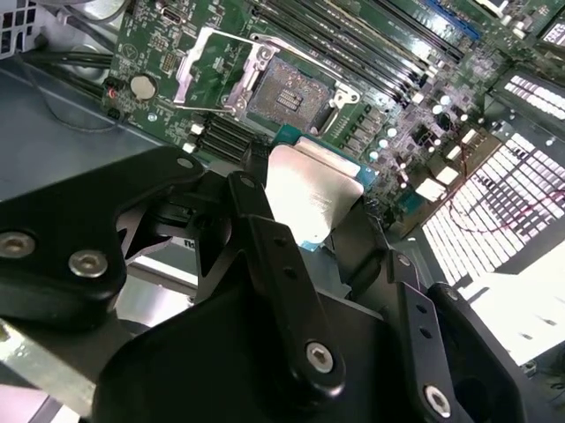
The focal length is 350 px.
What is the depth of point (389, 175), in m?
0.341
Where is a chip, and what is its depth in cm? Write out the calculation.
Pixel: (291, 99)
Edges: (259, 83), (320, 113)
Span in pixels = sqrt((320 - 259)^2 + (113 - 83)^2) = 68 px
True span: about 5.8 cm
Depth = focal length * true span / span in pixels = 350 * 5.8 / 68 = 29.9 cm
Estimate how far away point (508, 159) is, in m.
0.271
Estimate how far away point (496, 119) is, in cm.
29.5
